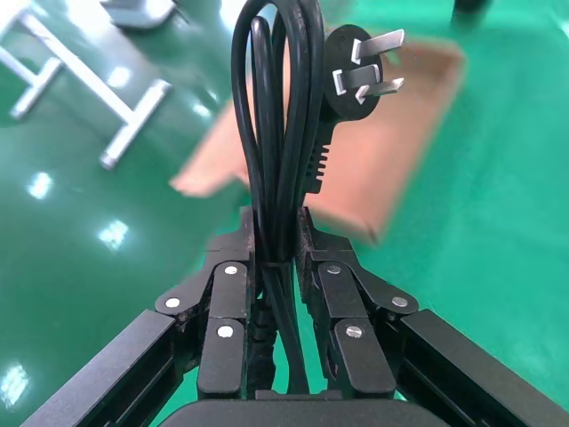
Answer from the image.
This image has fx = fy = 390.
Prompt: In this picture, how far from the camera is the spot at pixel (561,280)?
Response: 14.8 in

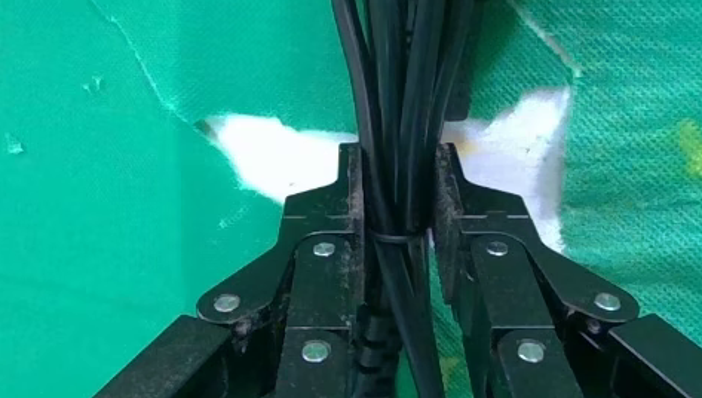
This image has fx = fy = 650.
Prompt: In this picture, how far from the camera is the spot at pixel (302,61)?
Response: 7.3 in

